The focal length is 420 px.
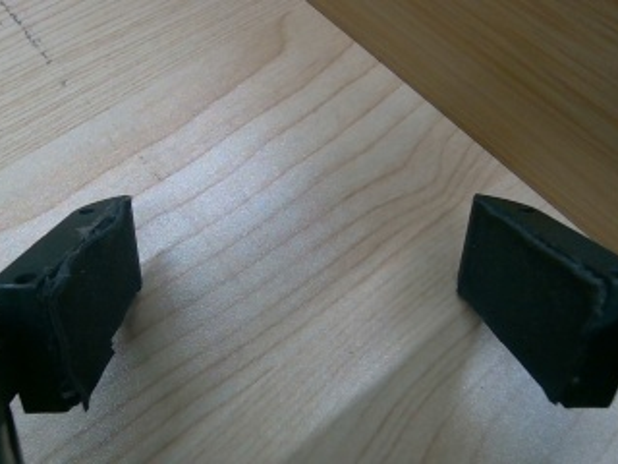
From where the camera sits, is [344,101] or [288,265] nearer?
[288,265]

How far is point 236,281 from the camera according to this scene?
99 millimetres

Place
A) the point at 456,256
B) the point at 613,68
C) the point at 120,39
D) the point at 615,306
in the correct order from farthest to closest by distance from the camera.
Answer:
the point at 120,39 > the point at 456,256 > the point at 613,68 > the point at 615,306

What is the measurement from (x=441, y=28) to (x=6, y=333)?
4.50 inches

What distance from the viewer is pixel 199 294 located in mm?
97

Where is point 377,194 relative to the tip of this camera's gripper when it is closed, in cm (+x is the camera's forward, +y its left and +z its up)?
(0.1, -1.8, 1.2)

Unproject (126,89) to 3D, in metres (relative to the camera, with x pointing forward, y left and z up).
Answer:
(0.120, 0.055, 0.042)

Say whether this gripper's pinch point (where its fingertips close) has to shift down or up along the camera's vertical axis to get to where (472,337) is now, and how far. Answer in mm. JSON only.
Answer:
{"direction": "down", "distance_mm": 22}

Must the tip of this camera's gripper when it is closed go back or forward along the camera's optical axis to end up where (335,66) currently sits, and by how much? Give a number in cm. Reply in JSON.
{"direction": "forward", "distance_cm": 1.9}

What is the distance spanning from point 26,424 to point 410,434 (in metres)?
0.08

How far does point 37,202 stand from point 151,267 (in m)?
0.04

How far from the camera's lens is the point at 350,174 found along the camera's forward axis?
0.376 feet

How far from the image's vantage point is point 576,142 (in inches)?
3.95

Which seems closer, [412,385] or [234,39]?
[412,385]

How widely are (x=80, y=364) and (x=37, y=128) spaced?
0.274 ft

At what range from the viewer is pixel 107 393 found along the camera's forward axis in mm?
86

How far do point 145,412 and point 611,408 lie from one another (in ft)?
0.33

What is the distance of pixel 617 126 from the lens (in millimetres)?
92

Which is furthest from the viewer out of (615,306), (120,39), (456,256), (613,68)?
(120,39)

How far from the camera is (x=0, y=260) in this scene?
96mm

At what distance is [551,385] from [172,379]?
0.237 ft

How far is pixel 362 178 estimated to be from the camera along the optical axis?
0.11 meters

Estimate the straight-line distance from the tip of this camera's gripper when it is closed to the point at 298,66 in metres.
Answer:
0.06

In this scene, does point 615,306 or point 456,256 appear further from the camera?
point 456,256

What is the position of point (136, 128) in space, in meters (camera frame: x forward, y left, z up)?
(0.115, 0.049, 0.029)

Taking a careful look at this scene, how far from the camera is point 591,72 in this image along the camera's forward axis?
0.293ft

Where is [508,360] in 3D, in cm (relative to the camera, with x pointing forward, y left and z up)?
(9.8, -4.5, -2.9)
